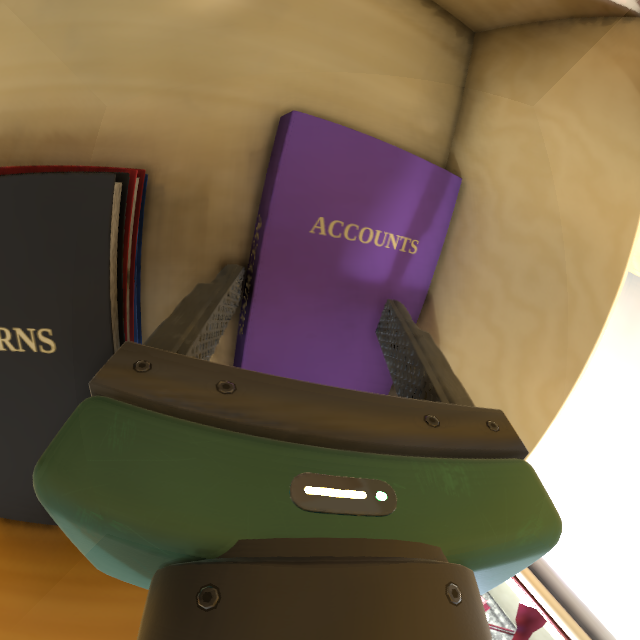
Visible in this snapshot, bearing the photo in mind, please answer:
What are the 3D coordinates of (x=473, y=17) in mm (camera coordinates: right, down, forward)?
(118, -233, 142)

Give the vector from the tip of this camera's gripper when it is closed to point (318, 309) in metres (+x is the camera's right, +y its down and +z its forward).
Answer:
(0.003, 0.005, 0.011)

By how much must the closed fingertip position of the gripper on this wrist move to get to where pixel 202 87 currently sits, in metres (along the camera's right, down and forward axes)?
(-0.059, -0.114, -0.056)

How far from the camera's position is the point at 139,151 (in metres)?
0.13

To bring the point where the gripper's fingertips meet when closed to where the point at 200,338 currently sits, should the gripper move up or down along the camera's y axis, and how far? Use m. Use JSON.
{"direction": "down", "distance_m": 0.018}

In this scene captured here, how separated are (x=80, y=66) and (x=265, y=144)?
122 millimetres

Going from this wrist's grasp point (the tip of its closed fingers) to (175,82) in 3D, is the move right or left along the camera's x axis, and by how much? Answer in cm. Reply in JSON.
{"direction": "left", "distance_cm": 7.3}

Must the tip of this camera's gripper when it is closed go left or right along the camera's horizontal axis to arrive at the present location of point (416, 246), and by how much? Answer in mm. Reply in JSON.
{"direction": "right", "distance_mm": 70}

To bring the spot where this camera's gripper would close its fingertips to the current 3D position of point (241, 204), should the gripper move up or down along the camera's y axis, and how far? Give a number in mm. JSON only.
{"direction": "up", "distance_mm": 55}

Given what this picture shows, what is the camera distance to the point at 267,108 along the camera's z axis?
5.88 inches

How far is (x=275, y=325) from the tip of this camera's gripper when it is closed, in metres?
0.03

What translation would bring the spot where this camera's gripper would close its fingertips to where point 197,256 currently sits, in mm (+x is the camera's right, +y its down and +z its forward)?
(-68, -26, -12)

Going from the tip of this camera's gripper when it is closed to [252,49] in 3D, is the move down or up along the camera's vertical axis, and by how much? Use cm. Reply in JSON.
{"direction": "up", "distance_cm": 14.0}

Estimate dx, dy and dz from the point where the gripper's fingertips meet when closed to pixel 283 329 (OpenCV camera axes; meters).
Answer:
(-0.018, 0.017, 0.007)

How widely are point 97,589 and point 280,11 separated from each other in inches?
13.98

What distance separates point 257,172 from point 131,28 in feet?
0.39

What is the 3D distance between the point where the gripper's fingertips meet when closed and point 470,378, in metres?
0.12

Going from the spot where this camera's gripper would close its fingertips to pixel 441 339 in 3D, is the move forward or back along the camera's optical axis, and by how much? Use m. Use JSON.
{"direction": "forward", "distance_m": 0.031}

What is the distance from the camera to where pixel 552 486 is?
19.29 inches

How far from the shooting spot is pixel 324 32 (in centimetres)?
13.5
